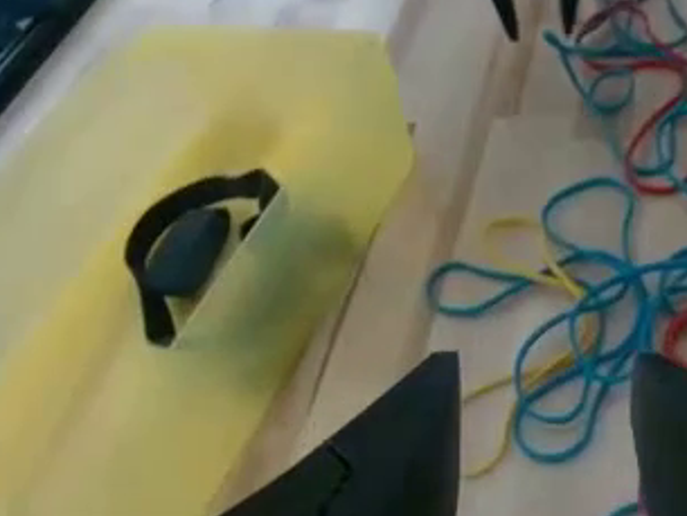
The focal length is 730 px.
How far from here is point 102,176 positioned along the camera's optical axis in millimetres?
444

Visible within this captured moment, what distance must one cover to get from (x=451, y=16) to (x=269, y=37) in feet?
0.41

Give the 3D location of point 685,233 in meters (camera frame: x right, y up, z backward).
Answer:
(0.139, 0.010, -0.278)

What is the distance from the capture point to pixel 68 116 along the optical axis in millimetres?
424

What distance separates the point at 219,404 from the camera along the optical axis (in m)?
0.29

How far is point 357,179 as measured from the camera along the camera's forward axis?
1.111ft

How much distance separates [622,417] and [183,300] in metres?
0.23

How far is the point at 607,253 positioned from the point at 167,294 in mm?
209

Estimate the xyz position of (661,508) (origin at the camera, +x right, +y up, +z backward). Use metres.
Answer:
(0.040, -0.032, -0.087)

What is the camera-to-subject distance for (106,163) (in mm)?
446

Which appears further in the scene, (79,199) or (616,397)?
(79,199)

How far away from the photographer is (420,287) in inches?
12.73

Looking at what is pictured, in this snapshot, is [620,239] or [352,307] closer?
[620,239]

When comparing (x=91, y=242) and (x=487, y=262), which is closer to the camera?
(x=487, y=262)

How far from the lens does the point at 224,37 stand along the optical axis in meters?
0.40

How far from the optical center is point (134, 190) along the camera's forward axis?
45.8cm

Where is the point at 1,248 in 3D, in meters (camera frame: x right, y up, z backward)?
(-0.171, 0.005, -0.409)

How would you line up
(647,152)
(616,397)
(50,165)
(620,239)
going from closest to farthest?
1. (616,397)
2. (620,239)
3. (647,152)
4. (50,165)

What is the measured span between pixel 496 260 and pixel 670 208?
0.08m

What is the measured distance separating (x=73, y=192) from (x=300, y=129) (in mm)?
128

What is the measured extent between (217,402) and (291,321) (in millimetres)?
47

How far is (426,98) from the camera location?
1.323 ft

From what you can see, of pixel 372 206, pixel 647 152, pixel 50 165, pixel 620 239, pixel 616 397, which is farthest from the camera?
pixel 50 165
